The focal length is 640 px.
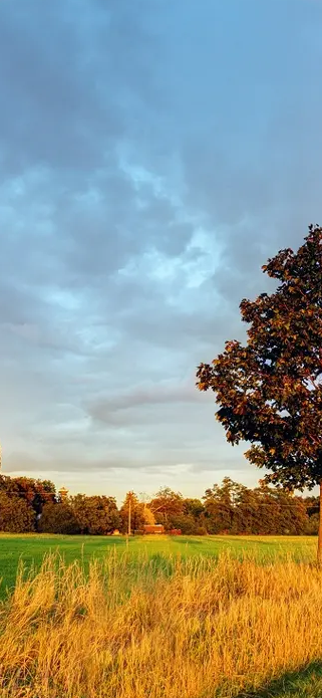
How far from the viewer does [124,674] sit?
6794 mm

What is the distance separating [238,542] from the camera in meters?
42.3

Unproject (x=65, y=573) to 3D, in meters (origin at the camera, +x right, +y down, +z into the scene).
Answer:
(-1.52, 3.58, 10.41)

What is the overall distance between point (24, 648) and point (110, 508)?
59179mm

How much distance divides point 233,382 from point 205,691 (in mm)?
9349

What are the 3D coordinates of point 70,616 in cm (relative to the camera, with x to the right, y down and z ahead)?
(-119, 351, 863)

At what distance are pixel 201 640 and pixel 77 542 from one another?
32512mm

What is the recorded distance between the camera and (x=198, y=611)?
10914mm

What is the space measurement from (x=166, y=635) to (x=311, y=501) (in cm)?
6800

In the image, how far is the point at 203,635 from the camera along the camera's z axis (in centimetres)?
918

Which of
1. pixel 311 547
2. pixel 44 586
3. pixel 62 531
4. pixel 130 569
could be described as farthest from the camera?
pixel 62 531

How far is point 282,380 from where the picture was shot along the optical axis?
14888 mm

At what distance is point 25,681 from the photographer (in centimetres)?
679

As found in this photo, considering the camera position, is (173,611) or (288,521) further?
(288,521)

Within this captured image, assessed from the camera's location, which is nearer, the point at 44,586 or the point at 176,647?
the point at 176,647

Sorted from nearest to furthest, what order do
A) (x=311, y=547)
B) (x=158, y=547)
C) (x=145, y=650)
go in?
(x=145, y=650) → (x=311, y=547) → (x=158, y=547)

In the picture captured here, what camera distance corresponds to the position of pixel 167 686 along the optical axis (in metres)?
6.75

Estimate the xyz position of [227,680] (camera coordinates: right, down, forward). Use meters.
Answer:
(0.75, 3.72, 7.39)

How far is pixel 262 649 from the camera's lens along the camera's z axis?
8429 mm

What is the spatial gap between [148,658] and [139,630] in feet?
5.33

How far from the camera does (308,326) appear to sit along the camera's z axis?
15.1m

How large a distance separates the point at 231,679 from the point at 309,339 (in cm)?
934
